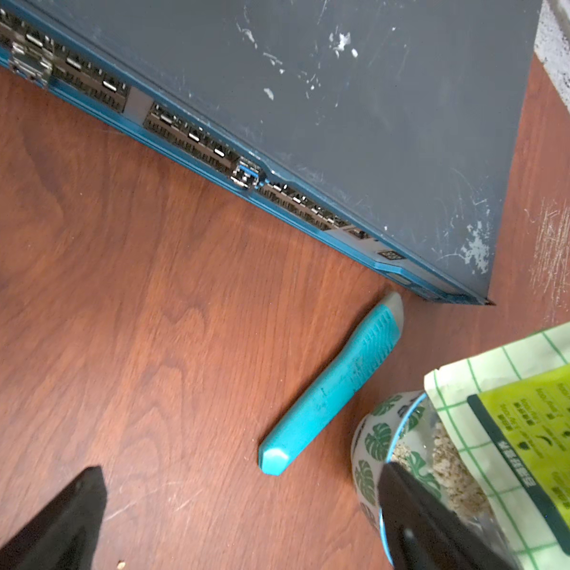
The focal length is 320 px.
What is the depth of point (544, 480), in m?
0.158
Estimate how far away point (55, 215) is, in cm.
15.0
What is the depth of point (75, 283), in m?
0.154
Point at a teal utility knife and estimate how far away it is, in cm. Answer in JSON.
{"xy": [373, 339], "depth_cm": 23.4}
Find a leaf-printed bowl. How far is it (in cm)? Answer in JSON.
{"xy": [402, 418], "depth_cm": 19.9}
